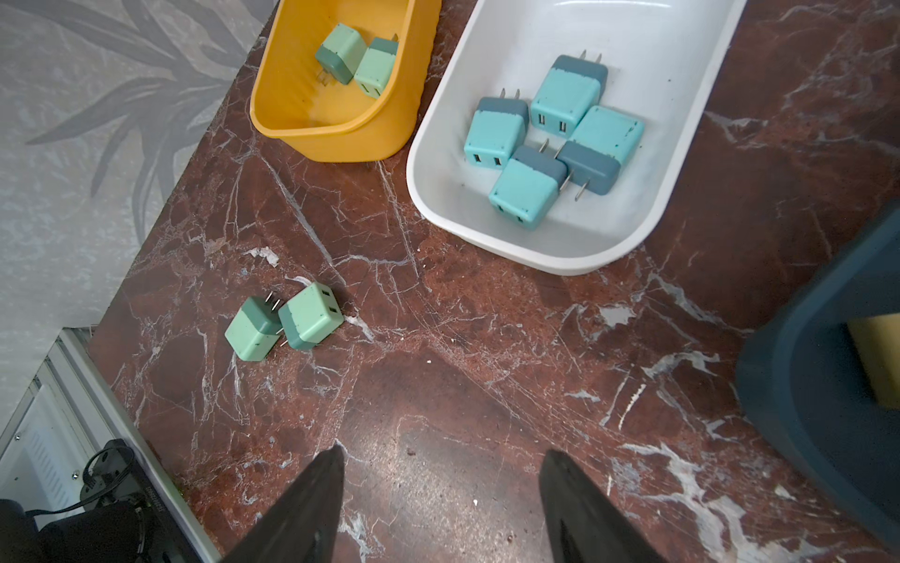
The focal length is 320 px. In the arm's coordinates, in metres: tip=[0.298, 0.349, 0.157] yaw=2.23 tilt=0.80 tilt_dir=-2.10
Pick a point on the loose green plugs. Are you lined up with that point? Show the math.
Loose green plugs: at (312, 315)
Spot straight below the gripper: (514, 413)
Offset right in the image ≈ -0.164 m
Offset up in the image ≈ 0.071 m
Image right, in the arm's axes = (cos(yaw), sin(yaw)) = (cos(2.23), sin(2.23)) = (-0.612, 0.790)
Image up, in the arm's axes = (-sin(yaw), cos(yaw)) = (-0.790, -0.612)
Move = offset right × image right + offset up × image up = -0.164 × (-0.612, 0.790) + 0.071 × (-0.790, -0.612) = (0.044, -0.173) m
Goal = tip + move = (0.298, 0.349) + (0.044, -0.173) = (0.342, 0.176) m
Distance to move = √(0.044² + (-0.173)²) = 0.179 m
Lined up (within 0.02 m)? 0.179 ≥ 0.02, so no
